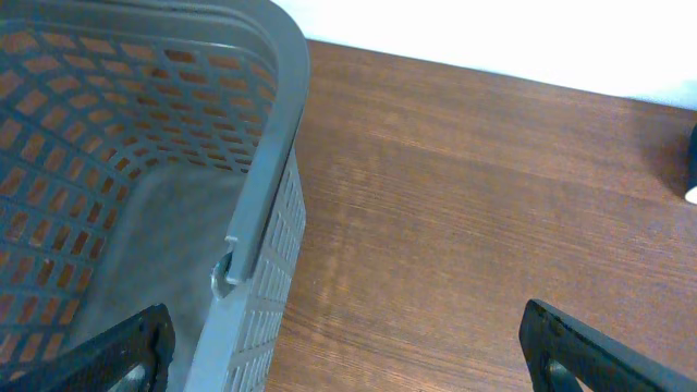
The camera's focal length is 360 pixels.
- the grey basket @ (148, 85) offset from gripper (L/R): 18.1 cm to the left
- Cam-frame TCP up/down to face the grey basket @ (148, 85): Up
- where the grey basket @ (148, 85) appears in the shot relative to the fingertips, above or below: Above
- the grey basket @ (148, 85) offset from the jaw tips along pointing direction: 25.5 cm
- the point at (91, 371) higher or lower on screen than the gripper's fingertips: Lower
